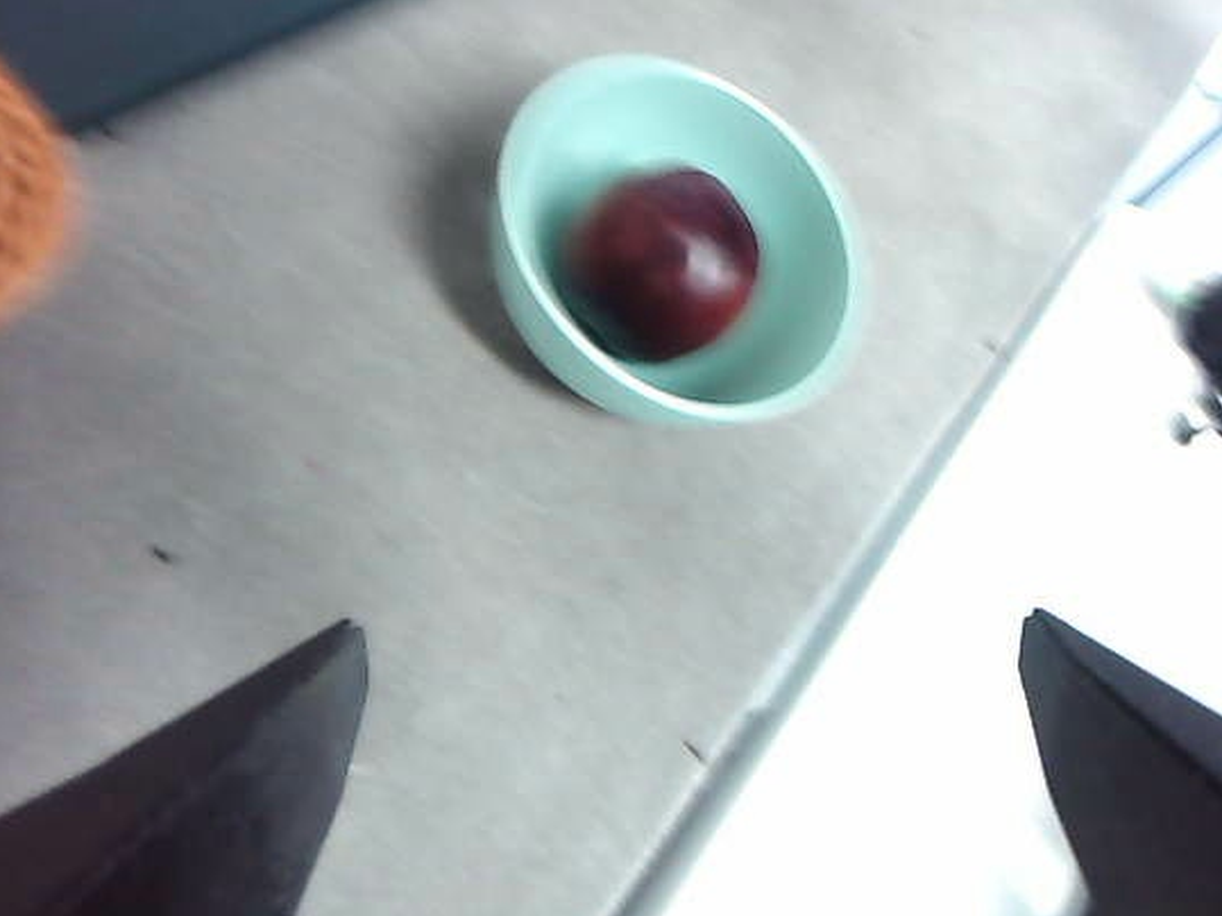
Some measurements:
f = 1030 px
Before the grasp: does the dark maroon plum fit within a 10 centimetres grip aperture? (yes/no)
yes
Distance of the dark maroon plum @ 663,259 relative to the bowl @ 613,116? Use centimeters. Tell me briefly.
Straight line: 6.3 centimetres.
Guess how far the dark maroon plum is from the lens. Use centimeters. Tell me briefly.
30.3 centimetres from the camera.
